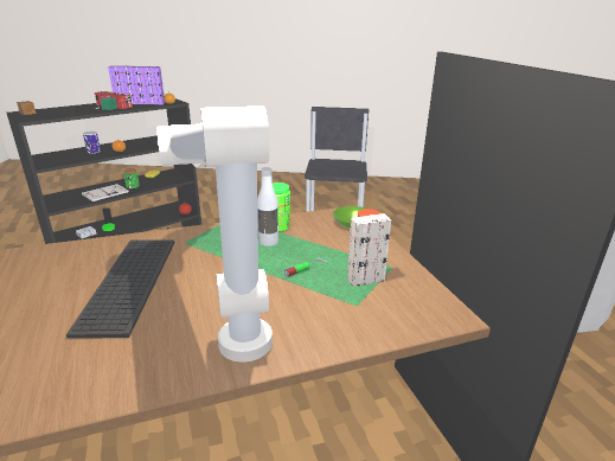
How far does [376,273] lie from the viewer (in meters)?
1.17

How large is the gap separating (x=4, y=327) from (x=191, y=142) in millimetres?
624

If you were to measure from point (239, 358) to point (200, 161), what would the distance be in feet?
1.46

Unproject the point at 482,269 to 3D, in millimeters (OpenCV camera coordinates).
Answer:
(556, 124, 1413)

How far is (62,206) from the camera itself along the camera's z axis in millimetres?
2520

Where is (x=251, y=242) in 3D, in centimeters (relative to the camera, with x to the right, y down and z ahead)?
(-9.7, 2.1, 79.1)

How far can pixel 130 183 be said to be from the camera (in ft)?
9.03

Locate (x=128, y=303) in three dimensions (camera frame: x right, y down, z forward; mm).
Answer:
(-419, 172, 1059)

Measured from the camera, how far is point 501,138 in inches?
49.87

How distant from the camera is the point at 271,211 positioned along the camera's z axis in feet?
4.30

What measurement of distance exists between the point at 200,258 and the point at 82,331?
38.5 cm

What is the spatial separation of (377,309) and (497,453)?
81.0 cm

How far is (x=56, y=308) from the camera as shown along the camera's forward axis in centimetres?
106.6

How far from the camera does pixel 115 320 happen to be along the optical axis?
1.00m

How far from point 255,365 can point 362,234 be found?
1.329 feet

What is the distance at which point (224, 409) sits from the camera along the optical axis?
6.169ft

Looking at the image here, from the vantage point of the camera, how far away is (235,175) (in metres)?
0.70

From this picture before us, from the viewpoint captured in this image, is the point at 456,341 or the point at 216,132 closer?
the point at 216,132

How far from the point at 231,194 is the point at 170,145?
1.110 feet
